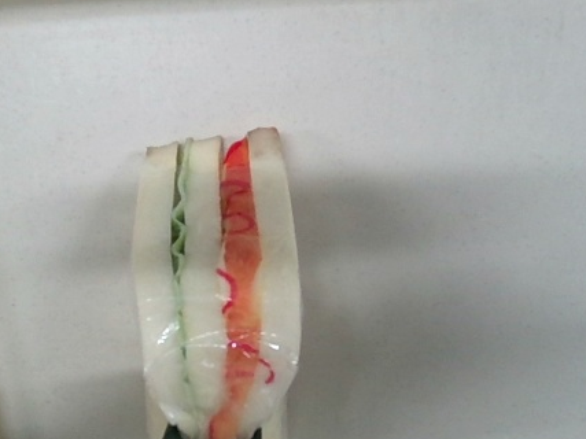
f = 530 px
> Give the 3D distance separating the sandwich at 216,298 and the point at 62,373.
Approximately 9.8 cm.
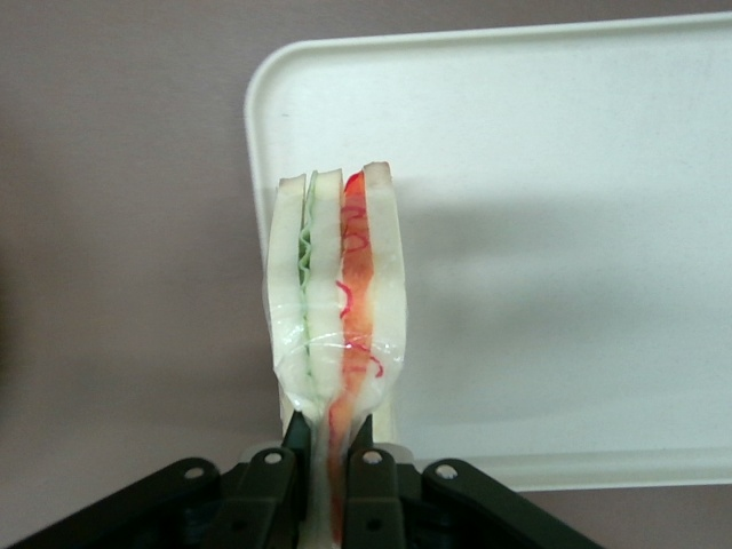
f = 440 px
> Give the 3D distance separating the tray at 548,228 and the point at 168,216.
Approximately 21.1 cm.
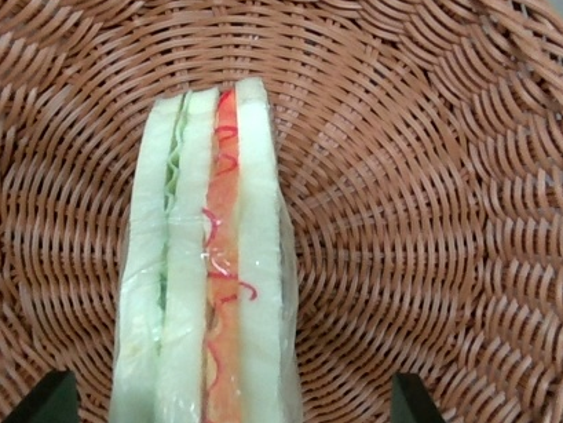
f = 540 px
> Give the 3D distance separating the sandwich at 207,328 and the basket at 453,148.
Approximately 13.6 cm.
